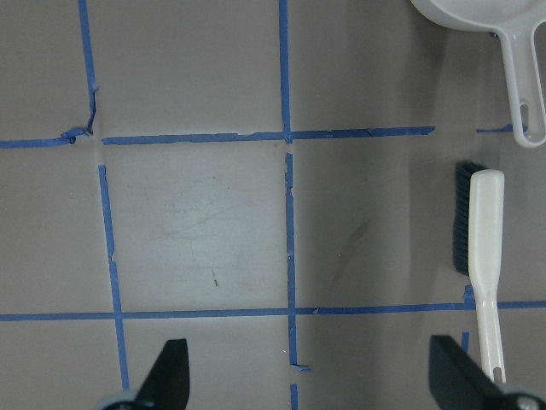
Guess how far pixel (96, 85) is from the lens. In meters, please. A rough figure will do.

0.49 meters

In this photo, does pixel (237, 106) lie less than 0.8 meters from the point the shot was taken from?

Yes

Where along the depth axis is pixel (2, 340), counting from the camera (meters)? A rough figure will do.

0.56 meters

